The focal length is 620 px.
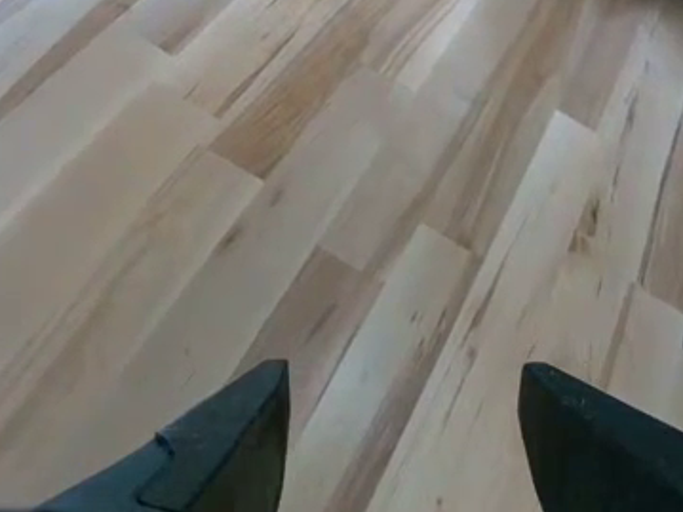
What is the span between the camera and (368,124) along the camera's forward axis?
39.0 cm

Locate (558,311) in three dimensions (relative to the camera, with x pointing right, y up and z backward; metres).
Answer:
(0.127, -0.033, -0.357)

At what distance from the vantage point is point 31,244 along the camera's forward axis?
309mm

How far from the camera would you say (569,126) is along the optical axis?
1.402 feet

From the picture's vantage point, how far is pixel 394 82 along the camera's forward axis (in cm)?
41.1

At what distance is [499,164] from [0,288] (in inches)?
11.53

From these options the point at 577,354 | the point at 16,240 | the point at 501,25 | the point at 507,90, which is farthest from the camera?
the point at 501,25

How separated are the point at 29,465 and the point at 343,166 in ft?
0.737

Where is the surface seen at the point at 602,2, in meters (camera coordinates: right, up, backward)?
(0.212, 0.205, -0.500)

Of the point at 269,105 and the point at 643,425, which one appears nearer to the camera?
the point at 643,425

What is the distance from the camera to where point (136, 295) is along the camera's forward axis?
30.9 cm

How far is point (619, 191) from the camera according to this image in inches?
16.14

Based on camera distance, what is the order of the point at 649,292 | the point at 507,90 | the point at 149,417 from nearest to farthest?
the point at 149,417 < the point at 649,292 < the point at 507,90

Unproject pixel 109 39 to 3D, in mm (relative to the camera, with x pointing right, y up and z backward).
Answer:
(-138, 129, -377)

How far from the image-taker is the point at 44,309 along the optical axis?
0.296m

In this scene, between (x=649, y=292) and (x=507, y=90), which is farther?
(x=507, y=90)

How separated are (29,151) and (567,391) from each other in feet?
1.055

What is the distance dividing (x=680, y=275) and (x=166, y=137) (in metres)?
0.328

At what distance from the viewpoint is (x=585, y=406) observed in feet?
0.275

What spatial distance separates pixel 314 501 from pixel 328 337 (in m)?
0.081

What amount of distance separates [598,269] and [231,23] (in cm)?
28.0

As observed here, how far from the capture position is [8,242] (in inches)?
12.11

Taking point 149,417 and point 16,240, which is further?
point 16,240
